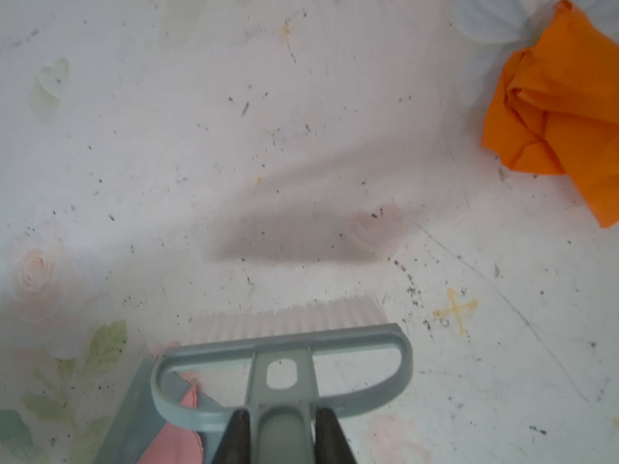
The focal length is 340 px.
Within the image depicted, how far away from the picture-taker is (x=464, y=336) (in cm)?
21.3

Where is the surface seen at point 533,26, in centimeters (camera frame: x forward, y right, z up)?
(21.7, 13.3, 11.5)

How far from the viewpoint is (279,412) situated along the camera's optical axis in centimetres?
8.9

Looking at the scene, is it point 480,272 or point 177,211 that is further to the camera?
point 177,211

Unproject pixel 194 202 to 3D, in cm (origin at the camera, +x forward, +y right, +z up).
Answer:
(24.9, -8.8, 2.0)

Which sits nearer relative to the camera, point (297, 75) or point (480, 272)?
point (480, 272)

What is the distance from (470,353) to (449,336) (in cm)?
1.5

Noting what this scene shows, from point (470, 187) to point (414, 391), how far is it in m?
0.122

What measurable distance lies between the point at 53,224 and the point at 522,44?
36.1cm

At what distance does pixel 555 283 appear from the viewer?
8.16 inches

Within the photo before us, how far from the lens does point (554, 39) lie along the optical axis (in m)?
0.199

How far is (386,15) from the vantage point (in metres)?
0.232

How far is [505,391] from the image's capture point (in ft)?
0.683

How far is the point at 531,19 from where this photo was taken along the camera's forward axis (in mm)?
217

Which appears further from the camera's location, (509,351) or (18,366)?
(18,366)

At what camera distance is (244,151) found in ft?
0.801

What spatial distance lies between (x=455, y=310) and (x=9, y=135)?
1.261 feet

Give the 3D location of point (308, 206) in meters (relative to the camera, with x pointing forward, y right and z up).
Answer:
(0.234, -0.002, 0.016)

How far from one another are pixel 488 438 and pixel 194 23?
1.088 ft

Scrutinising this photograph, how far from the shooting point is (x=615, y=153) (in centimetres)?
19.4

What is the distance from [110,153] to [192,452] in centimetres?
22.3
